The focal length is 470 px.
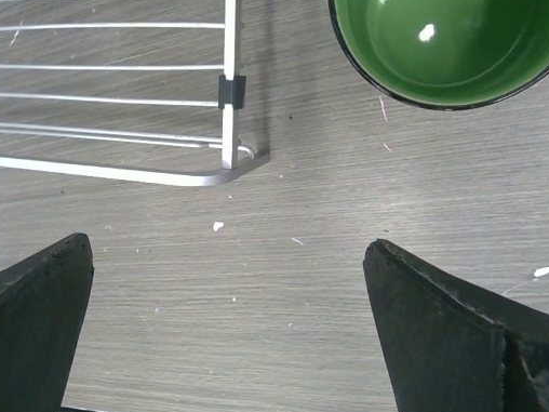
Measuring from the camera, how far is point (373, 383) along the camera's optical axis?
37.2cm

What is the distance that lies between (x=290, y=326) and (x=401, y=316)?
26.7cm

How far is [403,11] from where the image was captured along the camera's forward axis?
288mm

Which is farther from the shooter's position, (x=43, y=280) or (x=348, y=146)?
(x=348, y=146)

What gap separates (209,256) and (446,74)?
22.1cm

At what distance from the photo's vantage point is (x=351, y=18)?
232 millimetres

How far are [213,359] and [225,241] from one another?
0.112 metres

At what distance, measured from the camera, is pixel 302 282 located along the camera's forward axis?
1.201 feet

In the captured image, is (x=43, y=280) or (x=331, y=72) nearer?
(x=43, y=280)

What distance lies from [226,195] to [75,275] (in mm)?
237

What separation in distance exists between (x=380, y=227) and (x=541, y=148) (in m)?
0.109

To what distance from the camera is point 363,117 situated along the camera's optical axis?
1.050 feet

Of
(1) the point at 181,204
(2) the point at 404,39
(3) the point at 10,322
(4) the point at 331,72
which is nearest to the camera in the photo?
(3) the point at 10,322

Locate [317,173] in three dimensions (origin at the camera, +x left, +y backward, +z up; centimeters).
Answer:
(-3.0, -34.0, 2.3)

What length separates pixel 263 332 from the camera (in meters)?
0.388

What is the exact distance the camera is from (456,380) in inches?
3.71

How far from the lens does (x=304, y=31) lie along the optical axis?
0.316 m

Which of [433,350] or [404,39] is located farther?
[404,39]

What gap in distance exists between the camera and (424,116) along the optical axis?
0.310 metres

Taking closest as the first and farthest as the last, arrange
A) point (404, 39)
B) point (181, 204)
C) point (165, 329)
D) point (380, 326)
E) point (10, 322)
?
point (10, 322) < point (380, 326) < point (404, 39) < point (181, 204) < point (165, 329)

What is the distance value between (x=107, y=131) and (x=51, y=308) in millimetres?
292

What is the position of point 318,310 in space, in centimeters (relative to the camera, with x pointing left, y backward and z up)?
(-3.3, -36.8, -8.1)

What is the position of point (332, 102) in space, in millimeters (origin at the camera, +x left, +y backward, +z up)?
(-39, -323, 71)
